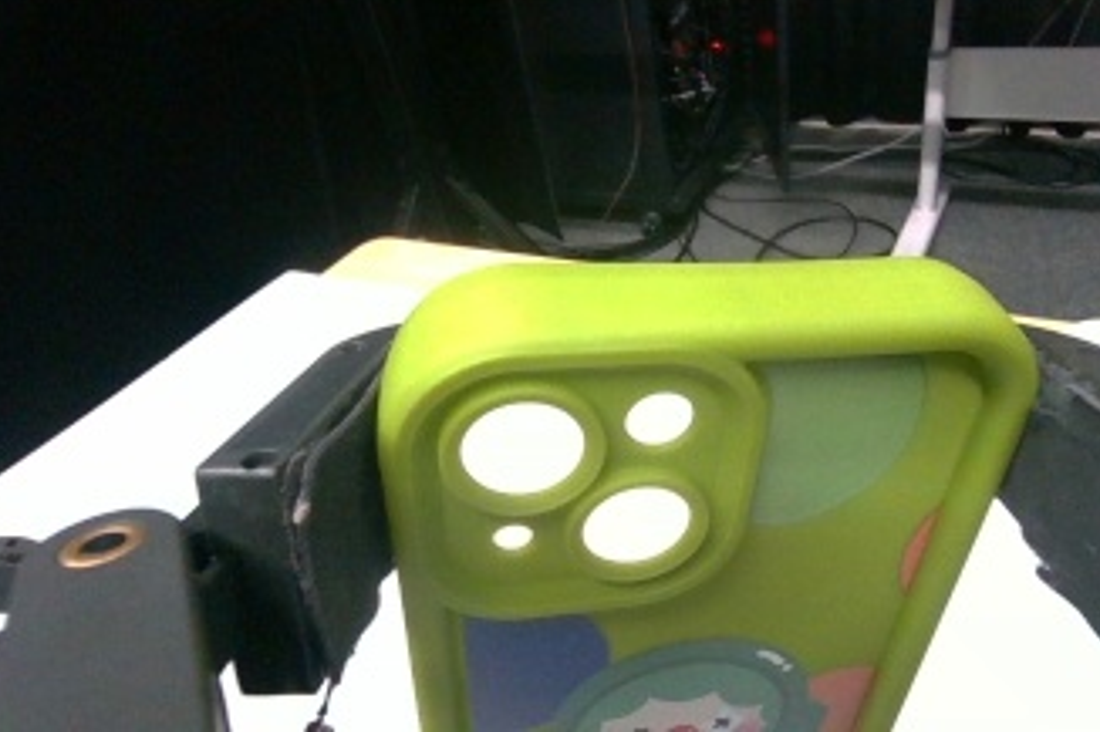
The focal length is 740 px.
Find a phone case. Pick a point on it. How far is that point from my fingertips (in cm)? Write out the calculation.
Where the fingertips would meet: pixel (690, 368), depth ≈ 11.2 cm
Phone case: pixel (696, 443), depth ≈ 7.7 cm
Ahead = object depth − fingertip depth = 7.7 − 11.2 = -3.5 cm
Right of the fingertips ≈ -0.2 cm
Down from the fingertips ≈ 0.6 cm
Straight-line distance = √(ahead² + right² + down²) = √((-3.5)² + (-0.2)² + 0.6²) = 3.6 cm
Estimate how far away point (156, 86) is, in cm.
112.6
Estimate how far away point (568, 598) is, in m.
0.08
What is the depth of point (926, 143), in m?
1.61
